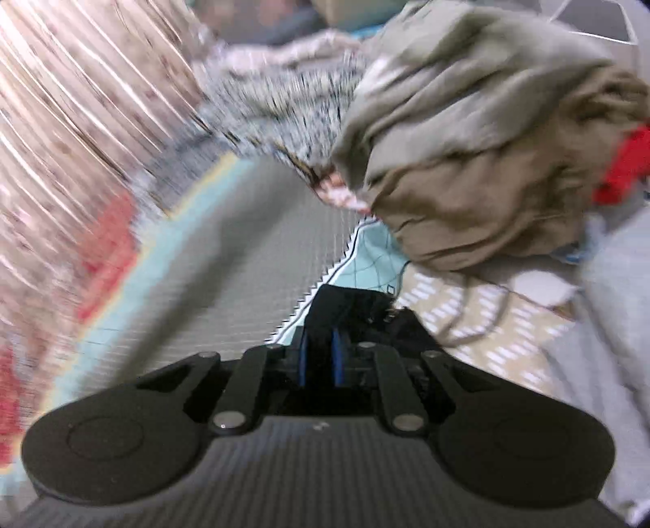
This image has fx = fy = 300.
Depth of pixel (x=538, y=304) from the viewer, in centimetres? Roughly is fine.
17 cm or so.
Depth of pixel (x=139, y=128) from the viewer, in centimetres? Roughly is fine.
86 cm or so.
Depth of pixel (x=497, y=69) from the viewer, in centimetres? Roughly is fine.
11 cm or so.
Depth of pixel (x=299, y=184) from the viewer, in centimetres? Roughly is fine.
41 cm or so.
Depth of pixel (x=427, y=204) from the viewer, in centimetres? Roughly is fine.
18 cm or so.
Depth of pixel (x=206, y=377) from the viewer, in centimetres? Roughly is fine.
7 cm or so.
